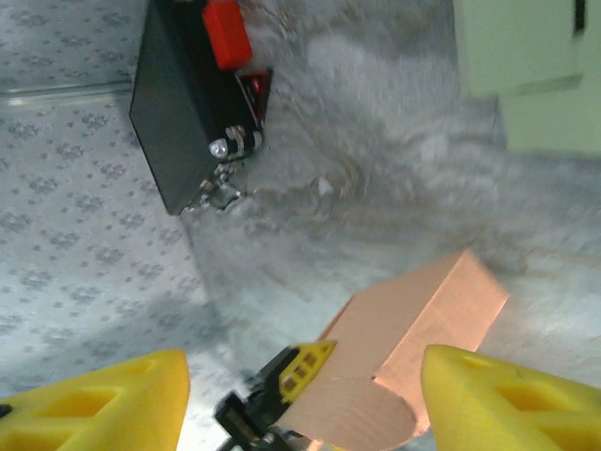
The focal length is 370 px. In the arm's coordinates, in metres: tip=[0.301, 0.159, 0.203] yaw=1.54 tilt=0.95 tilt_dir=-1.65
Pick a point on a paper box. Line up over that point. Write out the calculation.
Paper box: at (413, 348)
Spot straight below the gripper: (587, 208)
Gap right in the picture ~ -0.033 m
Gap up in the picture ~ -0.069 m
Picture right, in the arm's axes = (cos(yaw), sin(yaw)) = (cos(1.54), sin(1.54)) = (0.031, 1.000)
Picture up, in the arm's axes = (-sin(yaw), cos(yaw)) = (-1.000, 0.031)
Move = gap right * picture right + gap up * picture up = -0.033 * (0.031, 1.000) + (-0.069) * (-1.000, 0.031) = (0.068, -0.035) m
Goal = tip + move = (0.301, 0.159) + (0.068, -0.035) = (0.369, 0.124) m
Length of the move = sqrt(0.068**2 + (-0.035)**2) = 0.076 m
Lined up already (within 0.02 m)? 0.076 >= 0.02, so no
